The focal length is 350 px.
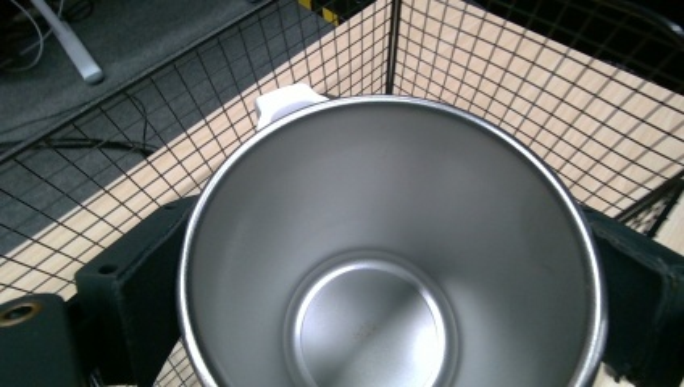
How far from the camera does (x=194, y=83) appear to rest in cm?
126.2

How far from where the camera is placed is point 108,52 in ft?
4.733

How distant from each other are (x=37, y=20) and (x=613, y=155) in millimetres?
2138

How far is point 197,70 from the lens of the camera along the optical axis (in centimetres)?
130.5

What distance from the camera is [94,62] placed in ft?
4.463

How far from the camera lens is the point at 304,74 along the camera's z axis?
39.4cm

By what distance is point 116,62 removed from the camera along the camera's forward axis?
55.44 inches

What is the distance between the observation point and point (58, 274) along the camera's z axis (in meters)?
0.285

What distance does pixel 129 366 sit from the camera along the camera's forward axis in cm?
6.2

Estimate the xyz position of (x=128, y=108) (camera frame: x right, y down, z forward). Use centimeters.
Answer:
(-75.7, -30.1, 123.1)

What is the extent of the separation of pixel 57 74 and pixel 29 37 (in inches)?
11.85

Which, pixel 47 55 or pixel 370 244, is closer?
pixel 370 244

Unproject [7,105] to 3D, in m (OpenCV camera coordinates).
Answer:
(-1.265, -0.334, 1.315)

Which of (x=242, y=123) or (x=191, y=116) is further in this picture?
(x=191, y=116)

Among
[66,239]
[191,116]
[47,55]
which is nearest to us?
[66,239]

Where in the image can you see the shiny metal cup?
[391,242]

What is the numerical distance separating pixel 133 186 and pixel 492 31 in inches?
17.18

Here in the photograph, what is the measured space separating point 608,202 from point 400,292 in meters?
0.275
